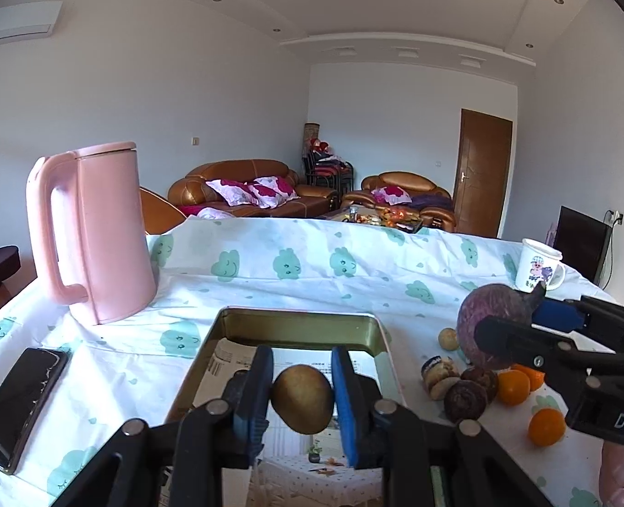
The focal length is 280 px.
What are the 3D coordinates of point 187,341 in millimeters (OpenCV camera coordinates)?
(-128, 88, 257)

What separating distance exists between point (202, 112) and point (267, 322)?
10.094 feet

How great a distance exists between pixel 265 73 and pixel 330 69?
4.861 ft

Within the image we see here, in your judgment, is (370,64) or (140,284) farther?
(370,64)

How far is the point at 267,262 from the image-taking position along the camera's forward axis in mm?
438

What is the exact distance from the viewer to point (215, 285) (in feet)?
1.180

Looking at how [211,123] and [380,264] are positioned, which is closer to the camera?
[380,264]

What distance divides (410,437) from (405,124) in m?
4.727

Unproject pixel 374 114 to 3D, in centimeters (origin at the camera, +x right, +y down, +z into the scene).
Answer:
(103.1, -231.6, 415.7)

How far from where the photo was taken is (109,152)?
0.237m

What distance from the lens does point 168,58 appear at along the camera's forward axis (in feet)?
6.540

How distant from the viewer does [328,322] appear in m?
0.260

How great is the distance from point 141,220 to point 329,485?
359mm

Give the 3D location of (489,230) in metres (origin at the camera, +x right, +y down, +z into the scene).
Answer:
(2.866, -0.446, 3.884)

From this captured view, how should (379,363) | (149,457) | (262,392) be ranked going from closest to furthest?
(149,457)
(262,392)
(379,363)

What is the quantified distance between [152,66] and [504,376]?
3021mm

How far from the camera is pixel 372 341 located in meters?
0.260

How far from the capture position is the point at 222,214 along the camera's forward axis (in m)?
1.485

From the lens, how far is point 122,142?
0.251 m

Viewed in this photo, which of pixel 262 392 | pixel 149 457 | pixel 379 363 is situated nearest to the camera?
pixel 149 457

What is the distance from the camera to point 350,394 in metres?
0.081

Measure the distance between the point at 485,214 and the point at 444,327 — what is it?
14.619 ft

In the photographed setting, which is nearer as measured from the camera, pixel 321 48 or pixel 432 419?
pixel 432 419
